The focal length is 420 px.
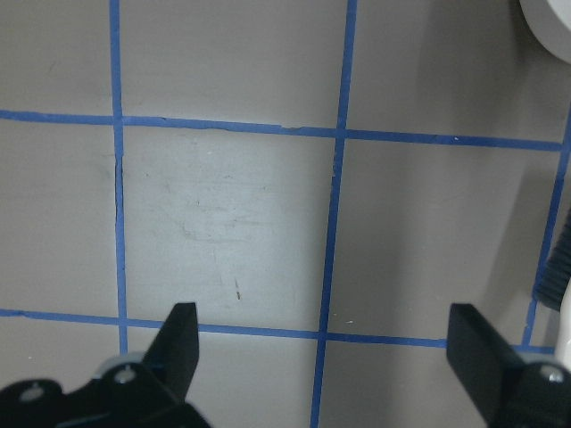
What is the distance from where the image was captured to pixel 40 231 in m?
0.476

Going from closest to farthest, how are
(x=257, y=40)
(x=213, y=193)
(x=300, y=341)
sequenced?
(x=257, y=40) < (x=213, y=193) < (x=300, y=341)

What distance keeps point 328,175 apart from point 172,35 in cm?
21.7

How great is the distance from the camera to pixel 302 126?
44.4cm

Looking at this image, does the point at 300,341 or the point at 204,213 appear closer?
the point at 204,213

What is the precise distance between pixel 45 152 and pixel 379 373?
0.461 m

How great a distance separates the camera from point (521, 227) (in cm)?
46.2

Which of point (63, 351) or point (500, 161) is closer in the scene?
point (500, 161)

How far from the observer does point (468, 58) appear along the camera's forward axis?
1.394ft

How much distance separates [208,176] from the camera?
458 mm

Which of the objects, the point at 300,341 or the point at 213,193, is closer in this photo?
the point at 213,193

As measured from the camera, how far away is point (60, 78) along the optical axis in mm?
438

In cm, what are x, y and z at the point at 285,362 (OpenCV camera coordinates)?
(-0.8, 18.1, 50.5)

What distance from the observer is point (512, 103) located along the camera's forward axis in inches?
17.07

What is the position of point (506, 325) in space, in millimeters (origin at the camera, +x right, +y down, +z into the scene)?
(250, 132, 488)

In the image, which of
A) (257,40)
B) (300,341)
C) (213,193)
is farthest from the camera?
(300,341)

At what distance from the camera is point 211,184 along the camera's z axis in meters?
0.459

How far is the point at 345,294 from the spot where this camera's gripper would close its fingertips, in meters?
0.334

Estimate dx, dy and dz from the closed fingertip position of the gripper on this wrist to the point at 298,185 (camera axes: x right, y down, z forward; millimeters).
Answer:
(-5, -68, 299)

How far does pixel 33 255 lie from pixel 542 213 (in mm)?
578

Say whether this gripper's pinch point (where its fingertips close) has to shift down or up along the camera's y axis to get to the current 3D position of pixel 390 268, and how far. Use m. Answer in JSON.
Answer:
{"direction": "down", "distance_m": 0.025}

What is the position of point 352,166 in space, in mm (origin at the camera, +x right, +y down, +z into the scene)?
(65, -50, 452)

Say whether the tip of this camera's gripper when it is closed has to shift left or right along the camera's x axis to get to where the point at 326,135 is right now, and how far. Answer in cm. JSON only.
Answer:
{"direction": "right", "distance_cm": 2.4}

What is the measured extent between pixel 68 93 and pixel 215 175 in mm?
177

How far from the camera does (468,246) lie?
46.9 centimetres

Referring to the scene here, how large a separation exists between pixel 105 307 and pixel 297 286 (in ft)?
0.752

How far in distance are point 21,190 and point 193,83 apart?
0.753ft
